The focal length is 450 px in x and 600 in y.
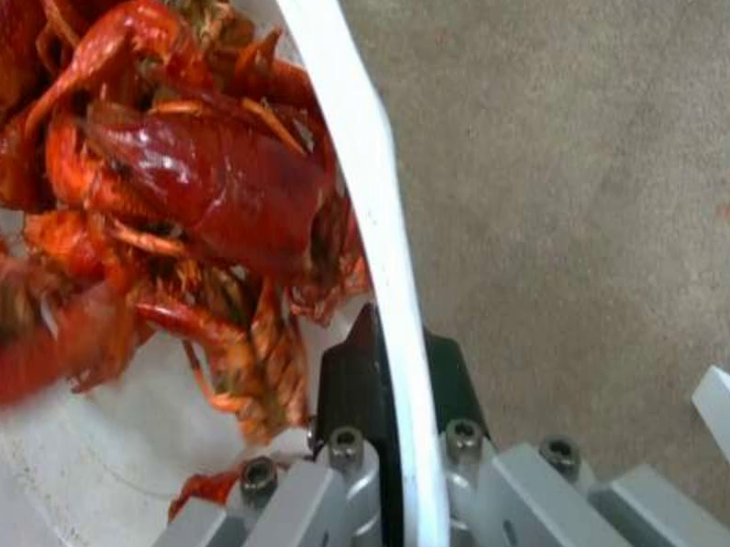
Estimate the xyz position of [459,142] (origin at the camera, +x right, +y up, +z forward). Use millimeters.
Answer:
(135, 141, 667)

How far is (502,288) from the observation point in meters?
0.67

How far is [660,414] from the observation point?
0.65m

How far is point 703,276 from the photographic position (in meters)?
0.62

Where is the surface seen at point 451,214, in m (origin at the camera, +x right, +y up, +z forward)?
(0.128, 0.064, 0.679)

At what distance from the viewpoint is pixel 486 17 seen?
2.105 ft

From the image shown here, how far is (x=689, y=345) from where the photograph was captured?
631mm

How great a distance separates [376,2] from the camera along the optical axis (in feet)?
2.20

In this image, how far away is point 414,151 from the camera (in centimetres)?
68.2

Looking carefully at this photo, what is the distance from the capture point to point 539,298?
66.4 cm

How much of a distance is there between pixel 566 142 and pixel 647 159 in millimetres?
102

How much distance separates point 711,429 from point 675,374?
0.07m

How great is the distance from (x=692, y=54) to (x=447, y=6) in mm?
312

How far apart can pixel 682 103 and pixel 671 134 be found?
30 mm

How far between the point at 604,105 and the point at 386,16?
12.33 inches

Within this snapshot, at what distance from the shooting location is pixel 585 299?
2.136 feet

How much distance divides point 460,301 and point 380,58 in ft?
0.97

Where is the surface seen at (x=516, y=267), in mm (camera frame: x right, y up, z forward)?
(219, 6, 666)
